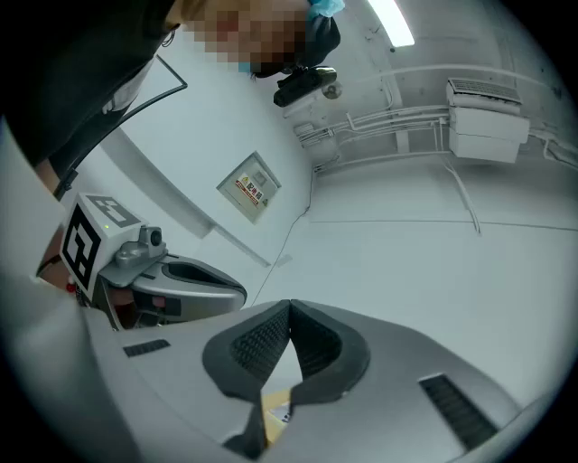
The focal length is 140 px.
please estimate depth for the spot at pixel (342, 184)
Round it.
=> The camera is separated from the spot at pixel (342, 184) by 177 centimetres.
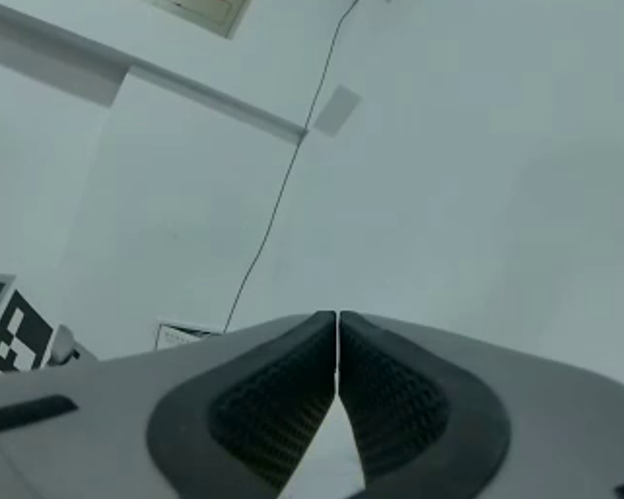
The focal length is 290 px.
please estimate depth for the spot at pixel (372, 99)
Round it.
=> The camera is separated from the spot at pixel (372, 99) by 90 centimetres.
